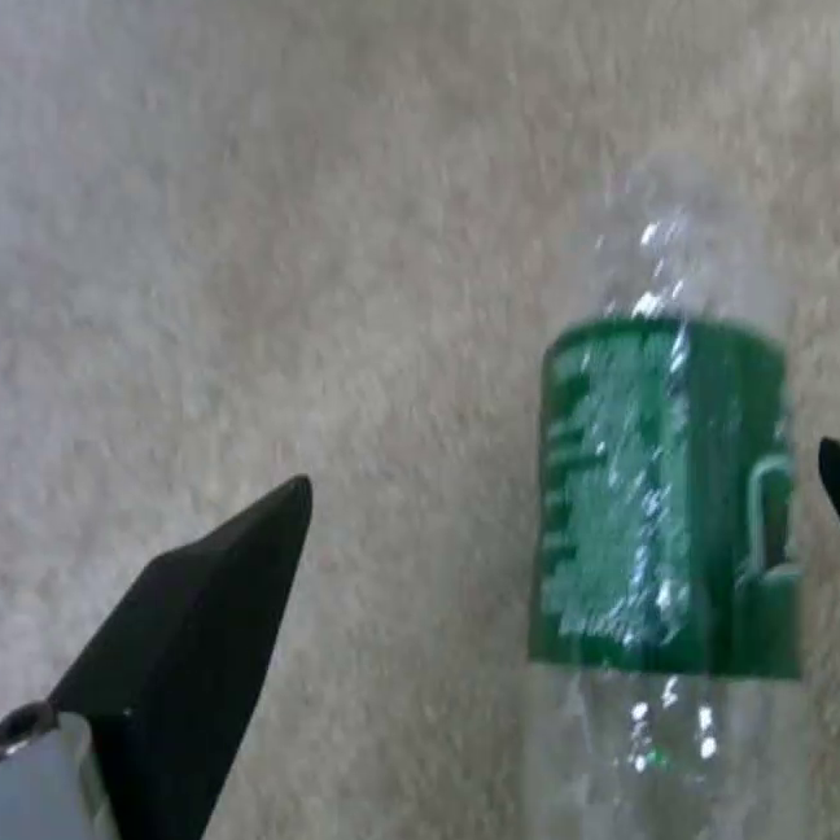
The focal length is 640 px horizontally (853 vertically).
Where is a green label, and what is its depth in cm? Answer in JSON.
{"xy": [666, 574], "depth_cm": 11.6}
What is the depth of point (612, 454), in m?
0.122
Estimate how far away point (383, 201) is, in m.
0.210
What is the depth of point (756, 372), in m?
0.128
